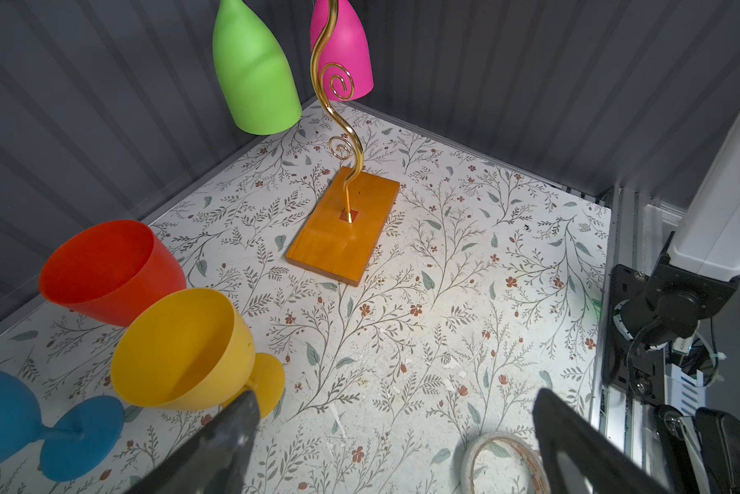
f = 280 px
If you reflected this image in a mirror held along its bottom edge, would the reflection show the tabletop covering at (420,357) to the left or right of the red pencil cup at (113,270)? right
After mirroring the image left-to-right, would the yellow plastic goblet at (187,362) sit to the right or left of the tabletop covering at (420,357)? right
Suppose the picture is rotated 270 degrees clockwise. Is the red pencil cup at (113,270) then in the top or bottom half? bottom
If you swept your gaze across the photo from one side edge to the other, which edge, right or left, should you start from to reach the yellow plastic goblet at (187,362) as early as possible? left
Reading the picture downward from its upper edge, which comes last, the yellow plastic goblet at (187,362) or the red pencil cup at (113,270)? the yellow plastic goblet
